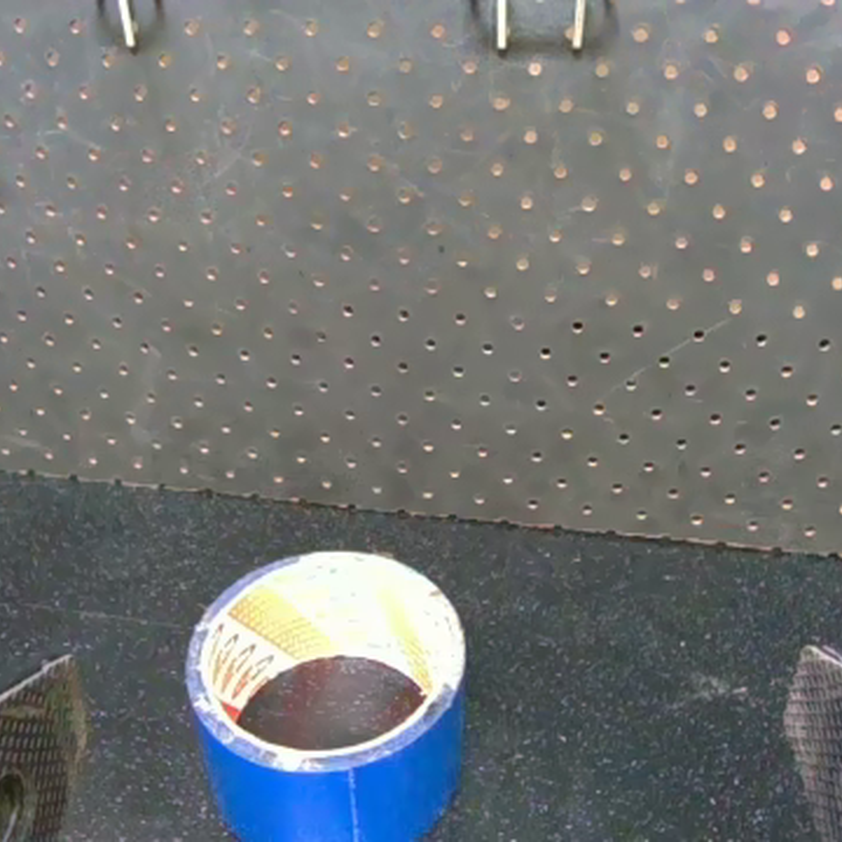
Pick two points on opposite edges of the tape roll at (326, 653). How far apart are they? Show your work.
Physical size ≈ 7.9 cm
Edges: (192, 696), (461, 696)
Size in the image = 461 − 192 = 269 px
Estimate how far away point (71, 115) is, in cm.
33.3
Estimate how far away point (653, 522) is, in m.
0.36
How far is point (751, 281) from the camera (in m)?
0.31
